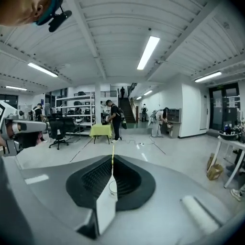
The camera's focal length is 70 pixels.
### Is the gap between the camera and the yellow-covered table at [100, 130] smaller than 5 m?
yes

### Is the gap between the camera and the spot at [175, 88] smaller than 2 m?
no

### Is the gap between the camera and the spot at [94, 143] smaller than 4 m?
yes

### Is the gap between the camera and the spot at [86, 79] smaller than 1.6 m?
no

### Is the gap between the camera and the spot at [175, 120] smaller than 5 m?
yes

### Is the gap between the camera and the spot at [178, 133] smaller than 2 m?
no

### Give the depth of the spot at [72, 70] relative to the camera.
about 2.21 m

